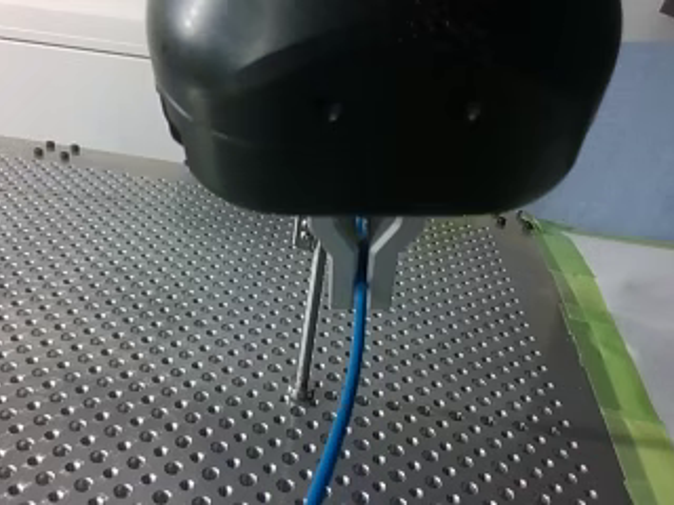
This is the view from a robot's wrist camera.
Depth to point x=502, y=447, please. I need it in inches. 15.3 in
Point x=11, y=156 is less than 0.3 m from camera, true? No
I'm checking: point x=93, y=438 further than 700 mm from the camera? No
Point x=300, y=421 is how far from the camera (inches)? 15.0 in
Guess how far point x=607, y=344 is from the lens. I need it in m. 0.521 m
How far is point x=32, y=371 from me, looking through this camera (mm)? 388 mm
